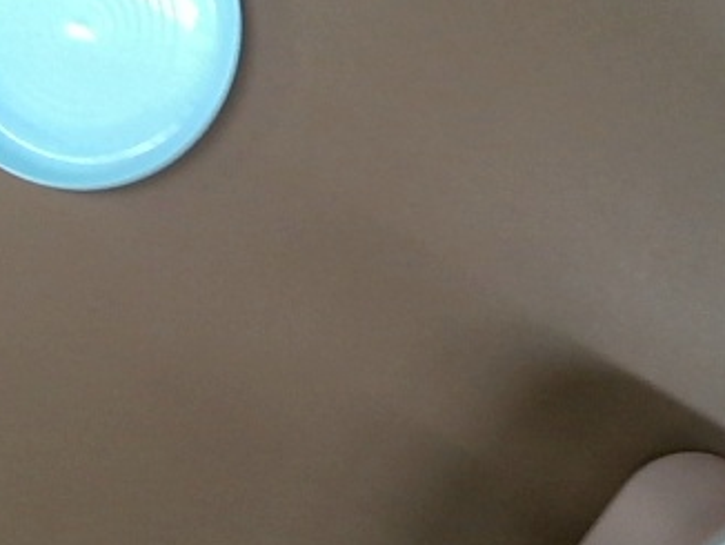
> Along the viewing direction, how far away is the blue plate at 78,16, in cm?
47.9 cm
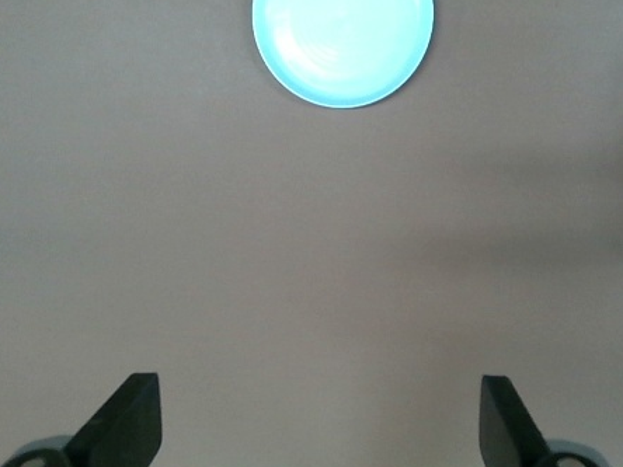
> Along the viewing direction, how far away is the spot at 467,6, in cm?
53.8 cm
